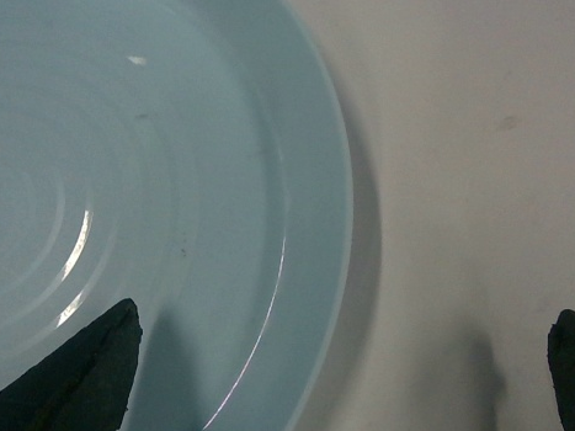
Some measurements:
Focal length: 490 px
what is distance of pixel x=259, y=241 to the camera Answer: ~4.6 inches
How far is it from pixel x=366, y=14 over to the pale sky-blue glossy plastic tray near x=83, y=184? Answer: ~3.5 inches
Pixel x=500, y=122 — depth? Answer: ~5.1 inches
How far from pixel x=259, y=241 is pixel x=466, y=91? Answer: ~2.7 inches
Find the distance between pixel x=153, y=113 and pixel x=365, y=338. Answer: ~3.0 inches
